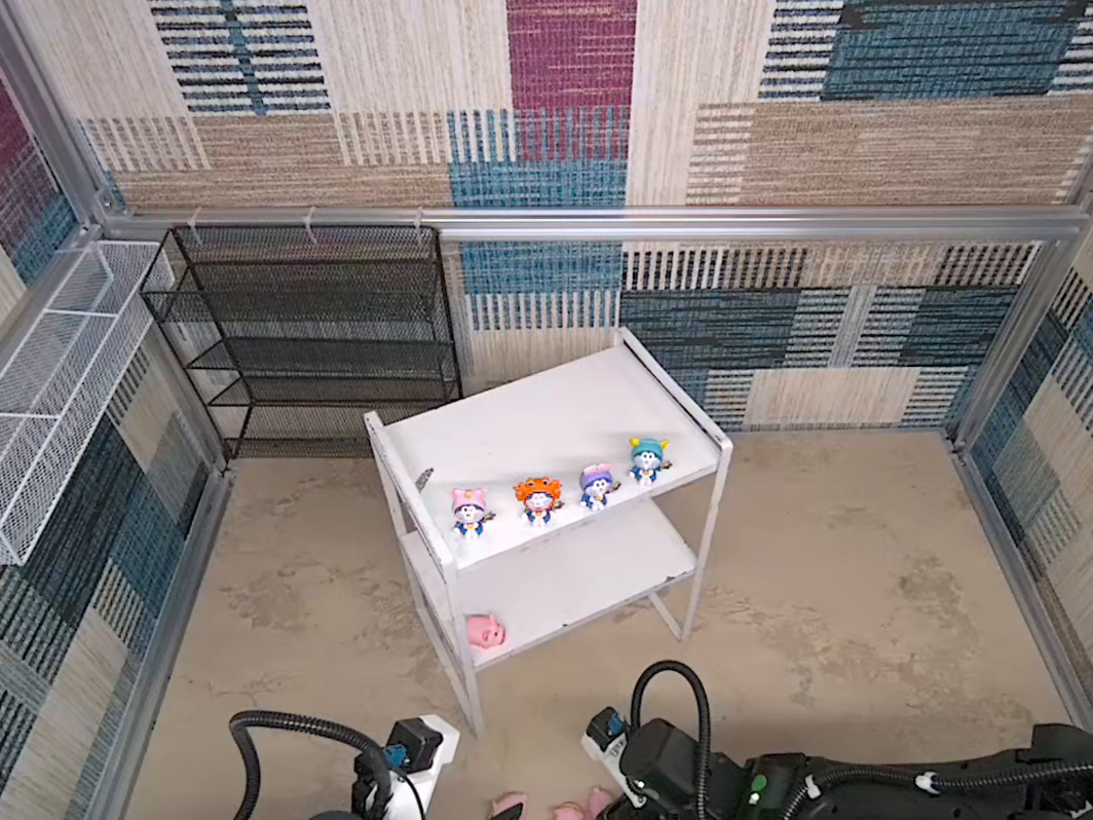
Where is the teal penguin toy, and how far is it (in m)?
(647, 455), 0.701 m
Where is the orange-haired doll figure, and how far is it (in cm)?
(538, 496), 67.1 cm
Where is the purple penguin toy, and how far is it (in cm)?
(596, 481), 68.3 cm
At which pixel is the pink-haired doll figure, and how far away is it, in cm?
(468, 513), 66.6 cm
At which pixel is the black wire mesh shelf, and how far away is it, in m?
(289, 337), 1.119 m
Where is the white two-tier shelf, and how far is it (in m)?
(542, 498), 0.672 m
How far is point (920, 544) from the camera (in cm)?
111.3
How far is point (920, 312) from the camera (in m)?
1.112
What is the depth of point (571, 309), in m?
1.099
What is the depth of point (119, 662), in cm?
99.8
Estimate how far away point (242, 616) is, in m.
1.042
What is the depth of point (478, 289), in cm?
106.6
